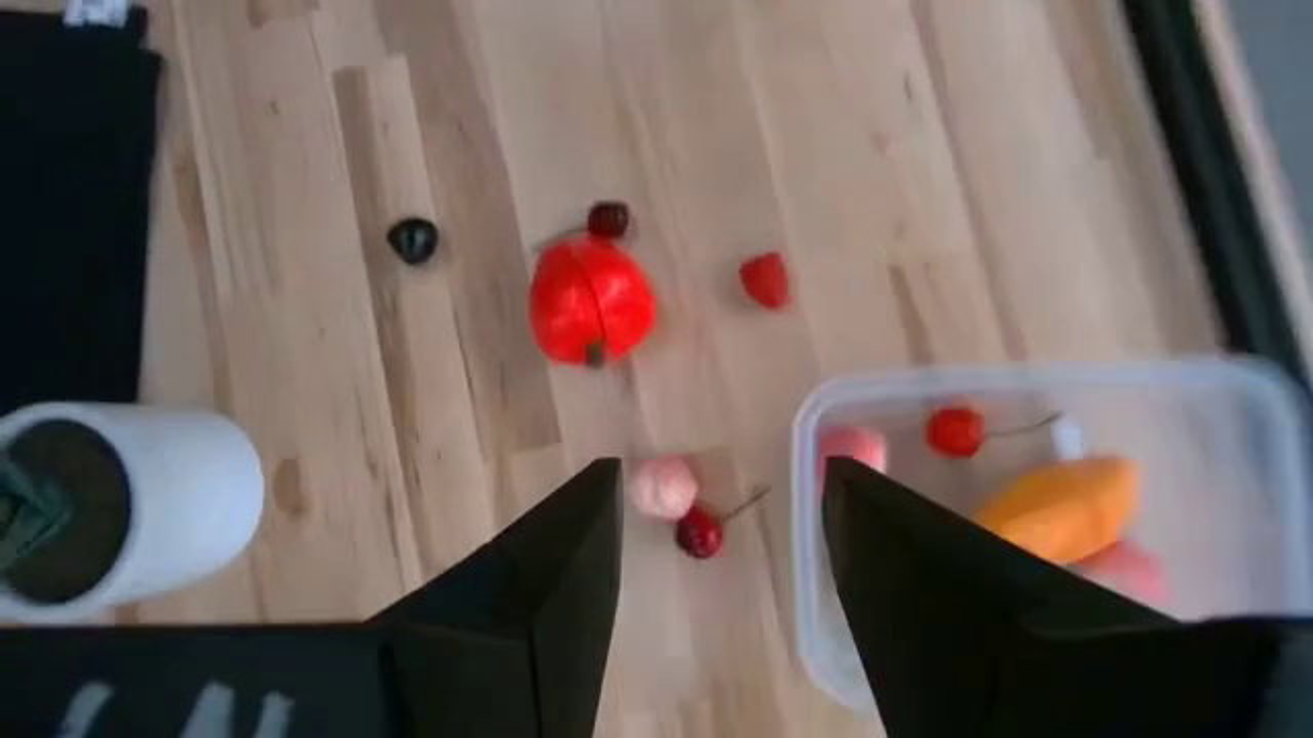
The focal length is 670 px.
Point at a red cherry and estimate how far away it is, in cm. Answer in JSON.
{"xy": [955, 427], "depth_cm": 30.0}
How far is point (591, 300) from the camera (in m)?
0.294
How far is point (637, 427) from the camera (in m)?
0.338
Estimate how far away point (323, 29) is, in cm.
37.3
